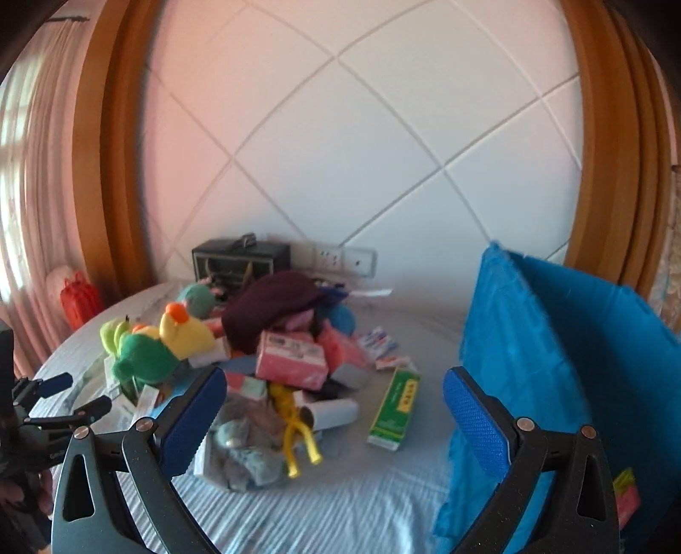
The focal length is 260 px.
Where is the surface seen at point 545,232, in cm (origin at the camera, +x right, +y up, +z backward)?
(60.5, 16.8, -56.4)

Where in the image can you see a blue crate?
[566,366]

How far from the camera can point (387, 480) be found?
1.040 feet

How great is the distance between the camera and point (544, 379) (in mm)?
139

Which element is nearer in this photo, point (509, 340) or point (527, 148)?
point (509, 340)

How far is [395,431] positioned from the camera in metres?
0.350

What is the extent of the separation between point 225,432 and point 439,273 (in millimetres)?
637

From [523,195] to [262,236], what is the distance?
2.480 ft

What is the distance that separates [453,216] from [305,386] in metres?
0.542

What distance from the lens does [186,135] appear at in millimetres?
627

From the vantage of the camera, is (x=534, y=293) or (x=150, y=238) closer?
(x=534, y=293)

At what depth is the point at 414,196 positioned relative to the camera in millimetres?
617

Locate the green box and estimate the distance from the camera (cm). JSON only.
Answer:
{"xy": [393, 409], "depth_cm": 38.8}

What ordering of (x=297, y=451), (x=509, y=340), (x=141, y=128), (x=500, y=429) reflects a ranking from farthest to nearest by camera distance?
(x=141, y=128) > (x=297, y=451) > (x=509, y=340) > (x=500, y=429)

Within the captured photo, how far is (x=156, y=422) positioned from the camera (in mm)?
62

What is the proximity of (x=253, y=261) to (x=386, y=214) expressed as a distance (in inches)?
14.15

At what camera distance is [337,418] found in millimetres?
381

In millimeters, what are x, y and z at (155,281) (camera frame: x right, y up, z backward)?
(-743, 37, -906)

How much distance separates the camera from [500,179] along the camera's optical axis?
54.1 centimetres
